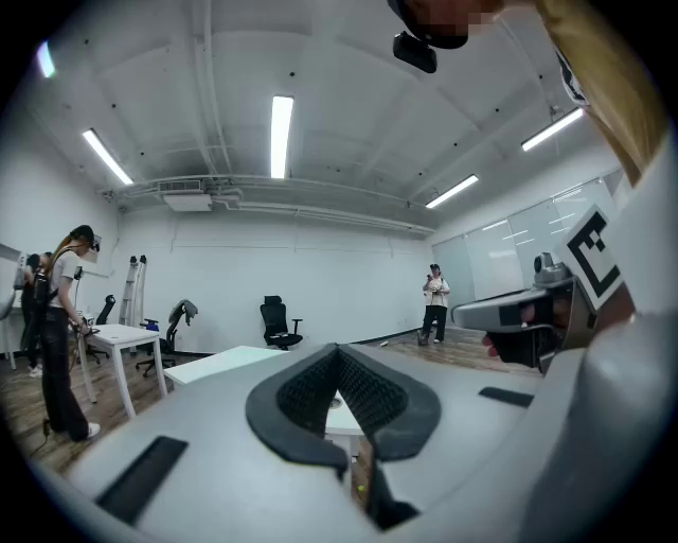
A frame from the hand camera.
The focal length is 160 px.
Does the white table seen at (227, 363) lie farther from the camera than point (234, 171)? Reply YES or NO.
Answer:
NO
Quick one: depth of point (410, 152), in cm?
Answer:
about 275.4 cm
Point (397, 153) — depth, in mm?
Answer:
about 2802 mm
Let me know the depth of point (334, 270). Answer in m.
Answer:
about 3.485 m
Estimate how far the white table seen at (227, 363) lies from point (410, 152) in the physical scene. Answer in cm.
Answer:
about 417.3 cm
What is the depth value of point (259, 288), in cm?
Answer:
about 285.5 cm
